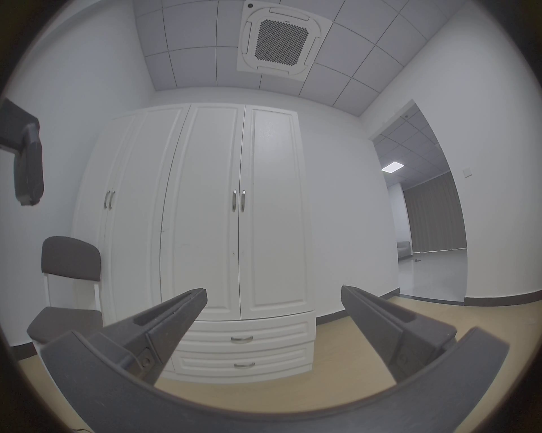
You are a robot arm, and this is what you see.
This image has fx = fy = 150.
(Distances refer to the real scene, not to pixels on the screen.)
What's the straight distance from the point at x=247, y=174 over to the point at x=234, y=120? Answer: 0.43 metres
the point at x=247, y=174 further than 1.9 metres from cam
Return a boolean. Answer: False
which one closer to camera, the point at x=187, y=235 or the point at x=329, y=174? Answer: The point at x=187, y=235
The point at x=322, y=283 vs the point at x=394, y=171: is the first one nearer the camera? Return a boolean. Answer: True
Check if the point at x=234, y=120 is closer to camera than the point at x=374, y=291. Return a boolean. Answer: True
What is the direct line distance between the point at x=329, y=174 and the point at x=374, y=291? Answer: 1.51 metres
